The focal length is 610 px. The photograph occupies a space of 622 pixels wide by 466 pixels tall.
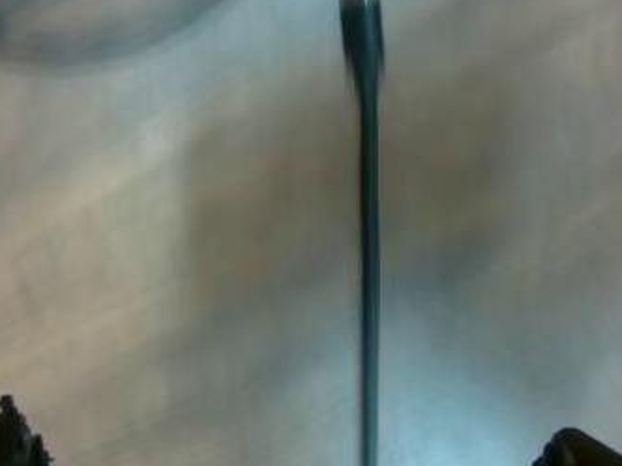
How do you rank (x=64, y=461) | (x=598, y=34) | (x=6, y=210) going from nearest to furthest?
(x=598, y=34) → (x=6, y=210) → (x=64, y=461)

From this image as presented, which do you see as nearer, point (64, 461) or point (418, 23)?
point (418, 23)

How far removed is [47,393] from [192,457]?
52 mm

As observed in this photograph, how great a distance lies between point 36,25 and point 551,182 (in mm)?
152

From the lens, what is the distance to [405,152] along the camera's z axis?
17.3 centimetres

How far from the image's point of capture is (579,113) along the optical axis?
0.168 m

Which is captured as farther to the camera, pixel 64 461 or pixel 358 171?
pixel 64 461

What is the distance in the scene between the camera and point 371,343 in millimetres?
190

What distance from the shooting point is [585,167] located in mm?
172

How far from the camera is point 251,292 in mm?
187

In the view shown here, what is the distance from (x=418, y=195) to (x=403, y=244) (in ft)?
0.050

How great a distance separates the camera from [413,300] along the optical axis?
7.30 inches

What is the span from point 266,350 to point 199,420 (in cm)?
3.5

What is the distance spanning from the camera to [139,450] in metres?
0.204

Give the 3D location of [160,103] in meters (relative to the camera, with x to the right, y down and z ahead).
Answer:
(-0.043, -0.037, 0.173)

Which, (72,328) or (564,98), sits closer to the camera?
(564,98)

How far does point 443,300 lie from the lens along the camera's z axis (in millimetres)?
185

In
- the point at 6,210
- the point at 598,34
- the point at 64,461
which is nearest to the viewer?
the point at 598,34

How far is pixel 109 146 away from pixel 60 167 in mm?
16

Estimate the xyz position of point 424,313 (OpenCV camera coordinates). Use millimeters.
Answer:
(35, 25, 186)

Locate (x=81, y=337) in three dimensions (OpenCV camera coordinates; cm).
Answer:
(-7.4, 3.4, 19.4)

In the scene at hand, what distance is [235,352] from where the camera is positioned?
0.633 ft

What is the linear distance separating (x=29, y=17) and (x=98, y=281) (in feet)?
0.259
